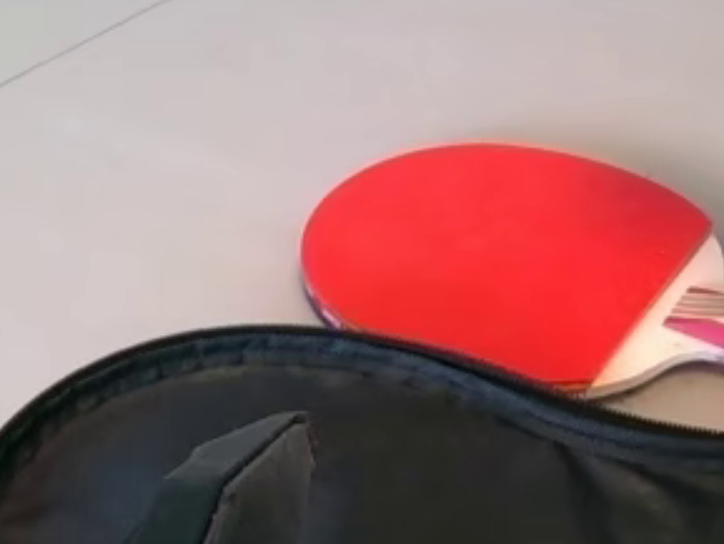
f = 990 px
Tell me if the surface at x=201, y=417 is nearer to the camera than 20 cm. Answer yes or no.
No.
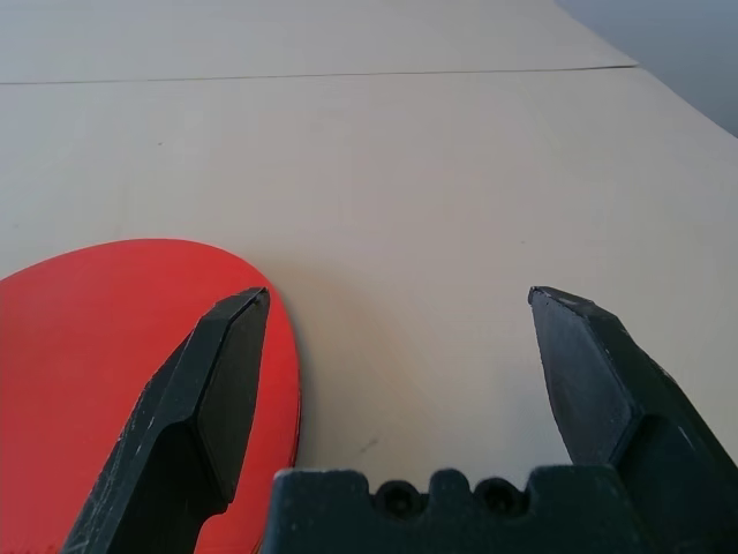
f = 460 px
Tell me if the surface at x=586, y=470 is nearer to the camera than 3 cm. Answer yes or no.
No.
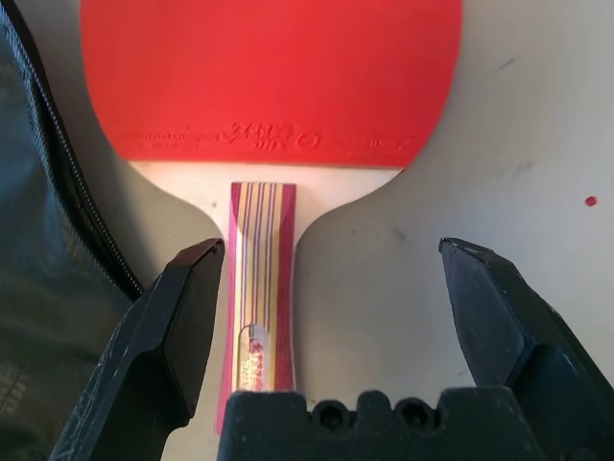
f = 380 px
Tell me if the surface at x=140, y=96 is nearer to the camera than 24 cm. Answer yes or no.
Yes.
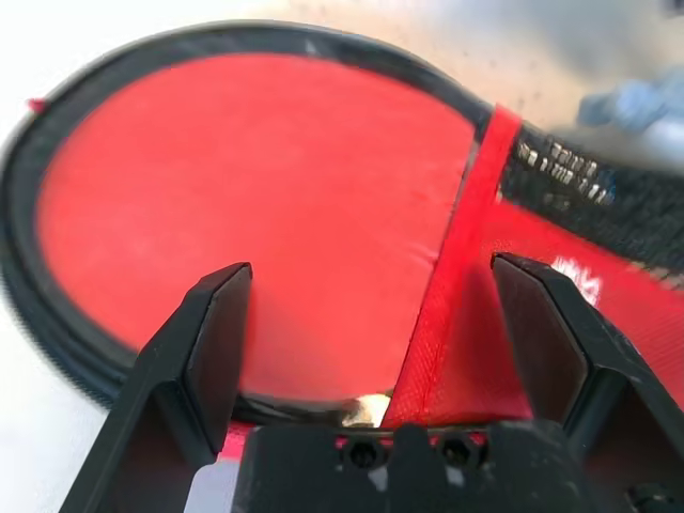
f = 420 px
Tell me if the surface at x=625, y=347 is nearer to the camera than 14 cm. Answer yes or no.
Yes.
